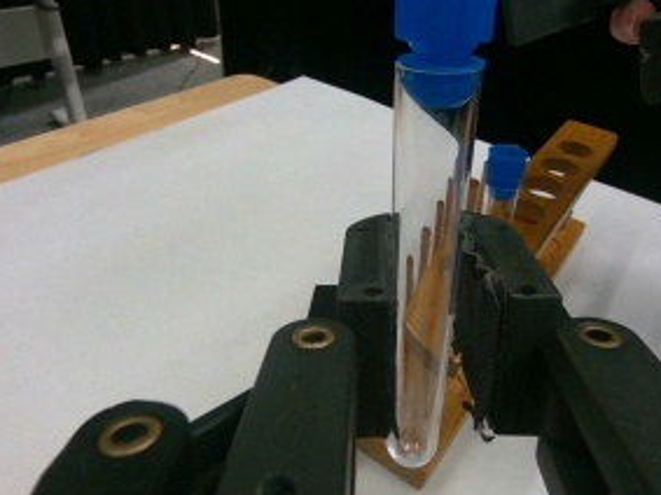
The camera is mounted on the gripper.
<question>How wide does the blue cap @ [508, 155] measure?
[a] 1.5 centimetres
[b] 12.7 centimetres
[c] 6.2 centimetres
[d] 3.1 centimetres</question>
<answer>[a] 1.5 centimetres</answer>
<question>What is the longest dimension of the blue cap @ [508, 155]? (Unit: centimetres)</question>
<answer>2.2 centimetres.</answer>
<question>What is the distance between the camera and the blue cap @ [508, 155]?
[a] 10.9 centimetres
[b] 20.8 centimetres
[c] 75.6 centimetres
[d] 39.7 centimetres</question>
<answer>[b] 20.8 centimetres</answer>
